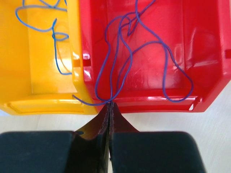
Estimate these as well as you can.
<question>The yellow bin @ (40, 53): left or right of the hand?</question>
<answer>left</answer>
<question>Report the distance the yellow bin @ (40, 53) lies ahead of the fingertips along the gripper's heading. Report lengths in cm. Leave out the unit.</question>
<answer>9.4</answer>
